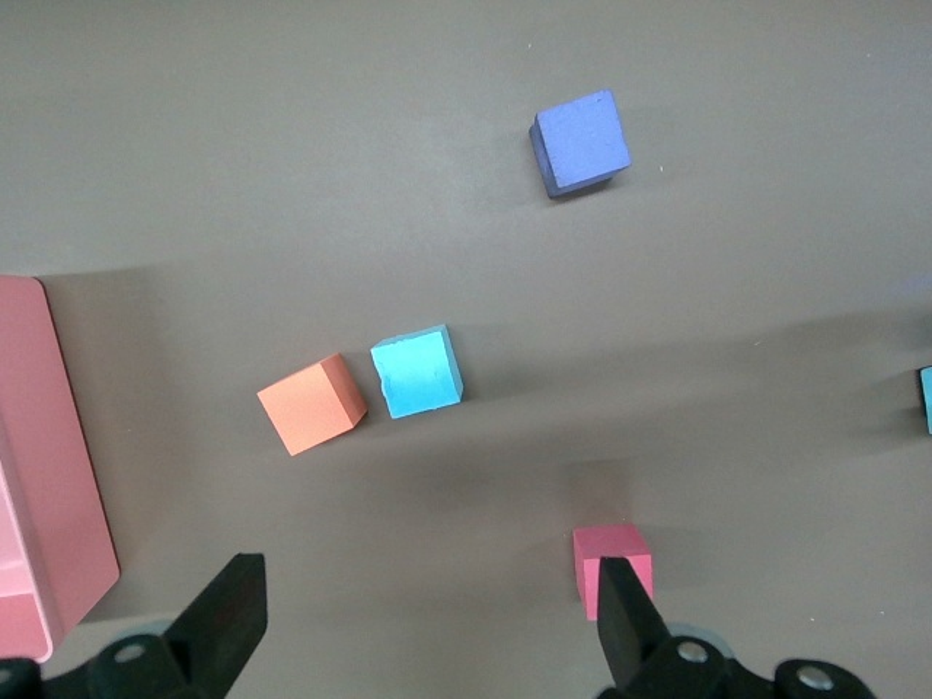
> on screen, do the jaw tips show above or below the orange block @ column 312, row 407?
below
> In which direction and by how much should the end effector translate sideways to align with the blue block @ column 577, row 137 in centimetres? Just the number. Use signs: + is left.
-9.0
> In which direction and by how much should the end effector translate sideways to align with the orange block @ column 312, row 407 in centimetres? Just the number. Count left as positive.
11.9
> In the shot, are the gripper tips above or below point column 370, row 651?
above
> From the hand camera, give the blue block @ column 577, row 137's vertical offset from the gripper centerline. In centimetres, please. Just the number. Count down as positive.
-20.3
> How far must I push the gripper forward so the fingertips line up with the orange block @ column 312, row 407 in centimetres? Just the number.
29.4
